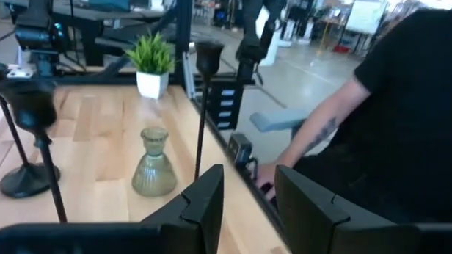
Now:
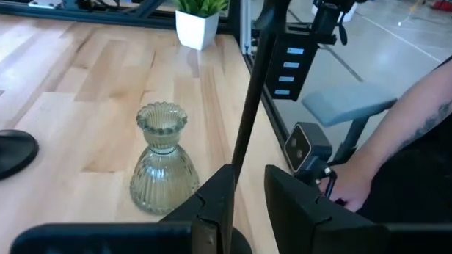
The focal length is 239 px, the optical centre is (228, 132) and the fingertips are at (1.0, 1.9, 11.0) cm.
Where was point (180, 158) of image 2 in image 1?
[164, 161]
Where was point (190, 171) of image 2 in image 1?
[171, 170]
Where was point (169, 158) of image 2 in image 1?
[158, 161]
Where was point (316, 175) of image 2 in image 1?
[246, 162]
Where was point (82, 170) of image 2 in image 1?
[96, 180]
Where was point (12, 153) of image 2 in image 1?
[46, 175]
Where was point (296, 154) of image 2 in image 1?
[233, 152]
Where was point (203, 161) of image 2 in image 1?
[176, 166]
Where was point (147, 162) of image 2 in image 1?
[145, 164]
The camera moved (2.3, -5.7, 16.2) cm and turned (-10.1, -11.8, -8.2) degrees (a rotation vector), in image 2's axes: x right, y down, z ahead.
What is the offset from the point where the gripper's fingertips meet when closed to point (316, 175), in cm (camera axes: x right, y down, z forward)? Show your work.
In image 1: (246, 162)
Lens distortion: small
Without the rotation = (246, 162) rotated by (10.1, 11.8, 8.2) degrees = (295, 126)
Parallax in y = 126 - 175 = -49 px
Pixels from centre = 126 - 132 = -6 px
Depth = (focal length * move down - pixels from centre * move ahead) / parallax = (239 * (-5.7) - (-6) * 16.2) / (-49) = (-1362.3 - (-97.2)) / (-49) = -1265.1 / (-49) = 25.8 cm
Right of the camera = (x - centre x) * depth / focal length = (316 - 228) * 25.8 / 239 = 9.5 cm
Down from the camera = (y - centre y) * depth / focal length = (175 - 132) * 25.8 / 239 = 4.6 cm
From the fingertips = (right, down, depth) - fingertips = (9.5, 4.6, 25.8) - (1.0, 1.9, 11.0) = (8.5, 2.7, 14.8) cm
Would closing now pinch that exact spot? no
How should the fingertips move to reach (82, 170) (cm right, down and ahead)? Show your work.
In image 1: (96, 180)
Lens distortion: small
Without the rotation = (96, 180) rotated by (10.1, 11.8, 8.2) degrees = (154, 121)
Parallax in x = 154 - 82 = 72 px
Pixels from centre = 154 - 228 = -74 px
Depth = (focal length * move right - pixels from centre * move ahead) / parallax = (239 * 2.3 - (-74) * 16.2) / 72 = (549.7 - (-1198.8)) / 72 = 1748.5 / 72 = 24.3 cm
Right of the camera ≈ -15.1 cm
Down from the camera ≈ 3.9 cm
From the fingertips = (right, down, depth) - fingertips = (-15.1, 3.9, 24.3) - (1.0, 1.9, 11.0) = (-16.1, 2.0, 13.3) cm
Would closing now pinch that exact spot? no
